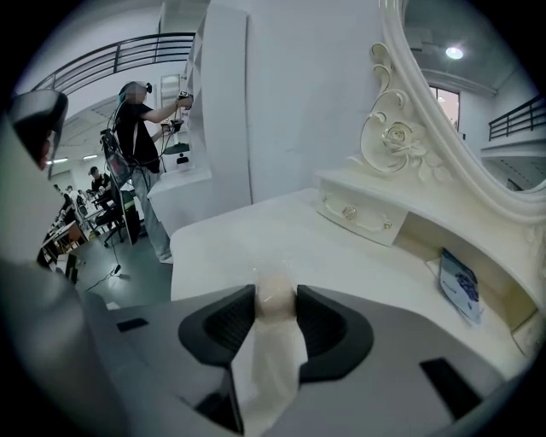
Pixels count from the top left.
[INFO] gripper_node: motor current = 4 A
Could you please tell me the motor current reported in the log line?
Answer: The reported motor current is 4 A.
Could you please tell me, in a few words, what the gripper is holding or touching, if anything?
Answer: A small, pale, rounded object
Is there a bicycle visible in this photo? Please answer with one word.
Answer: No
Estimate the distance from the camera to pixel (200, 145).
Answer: Around 1054mm
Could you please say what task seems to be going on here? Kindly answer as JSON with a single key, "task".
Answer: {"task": "holding a small pale object over a white dressing table"}
